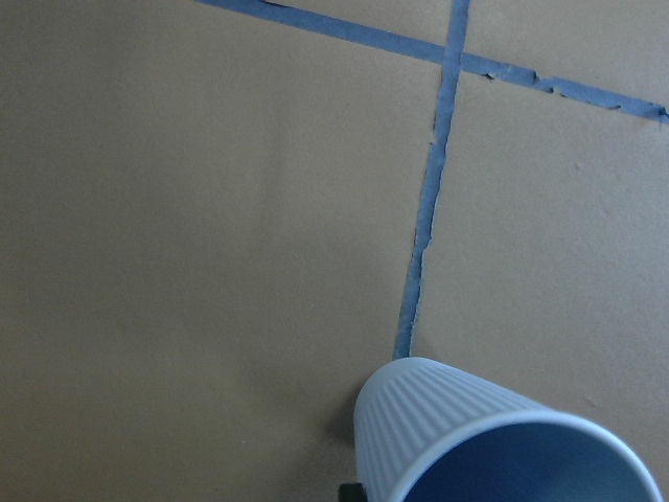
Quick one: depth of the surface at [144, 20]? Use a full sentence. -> From the lens, the surface at [144, 20] is about 230 millimeters away.
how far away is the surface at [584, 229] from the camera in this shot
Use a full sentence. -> Measured from the camera, the surface at [584, 229] is 261 millimeters away.
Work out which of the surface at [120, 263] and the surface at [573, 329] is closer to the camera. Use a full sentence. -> Of the surface at [120, 263] and the surface at [573, 329], the shallower in depth is the surface at [120, 263].
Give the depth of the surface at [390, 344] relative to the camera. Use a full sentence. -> The surface at [390, 344] appears at a camera distance of 240 millimeters.
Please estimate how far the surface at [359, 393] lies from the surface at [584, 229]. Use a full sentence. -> Measured point to point, the surface at [359, 393] and the surface at [584, 229] are 149 millimeters apart.
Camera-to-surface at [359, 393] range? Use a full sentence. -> Looking through the camera, the surface at [359, 393] is about 236 millimeters away.
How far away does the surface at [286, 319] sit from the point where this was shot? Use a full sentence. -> The camera's distance to the surface at [286, 319] comes out to 233 millimeters.
